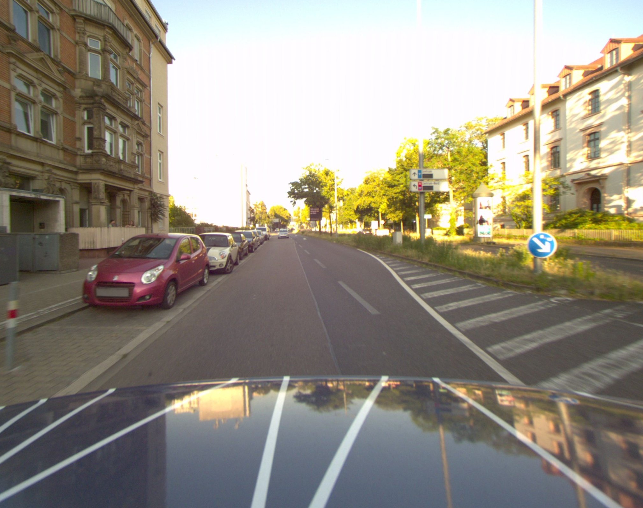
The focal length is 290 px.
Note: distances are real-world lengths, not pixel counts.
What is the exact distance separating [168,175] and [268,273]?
1733cm

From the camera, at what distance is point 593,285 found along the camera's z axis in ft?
22.9

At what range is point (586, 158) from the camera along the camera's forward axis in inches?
1085

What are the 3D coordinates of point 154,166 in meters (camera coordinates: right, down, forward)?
(-12.59, -6.49, 19.88)

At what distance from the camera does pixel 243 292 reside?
761cm

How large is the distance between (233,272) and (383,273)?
5.61 meters

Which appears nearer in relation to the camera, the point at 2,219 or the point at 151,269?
the point at 151,269

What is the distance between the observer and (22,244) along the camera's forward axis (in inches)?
311

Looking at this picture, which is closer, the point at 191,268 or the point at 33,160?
the point at 191,268

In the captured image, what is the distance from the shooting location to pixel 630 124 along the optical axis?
24.6m

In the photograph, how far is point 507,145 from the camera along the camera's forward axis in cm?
3677

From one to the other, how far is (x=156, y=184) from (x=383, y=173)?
54.2 m

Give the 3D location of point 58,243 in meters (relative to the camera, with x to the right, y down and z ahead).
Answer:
(-8.24, -0.31, 8.11)

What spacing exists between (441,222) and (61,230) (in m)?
54.8

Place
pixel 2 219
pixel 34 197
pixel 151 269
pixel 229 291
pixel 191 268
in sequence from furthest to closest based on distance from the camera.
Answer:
pixel 34 197
pixel 2 219
pixel 229 291
pixel 191 268
pixel 151 269

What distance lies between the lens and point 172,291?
5.75 meters

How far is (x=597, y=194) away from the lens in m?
28.9

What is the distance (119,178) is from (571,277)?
1796cm

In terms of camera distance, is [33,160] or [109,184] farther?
[109,184]

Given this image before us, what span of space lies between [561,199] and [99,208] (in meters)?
37.9

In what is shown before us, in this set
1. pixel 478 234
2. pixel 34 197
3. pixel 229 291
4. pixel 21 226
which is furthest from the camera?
pixel 478 234

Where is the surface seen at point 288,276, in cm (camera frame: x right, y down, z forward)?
(-122, 76, 1005)

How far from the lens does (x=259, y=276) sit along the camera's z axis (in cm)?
1007
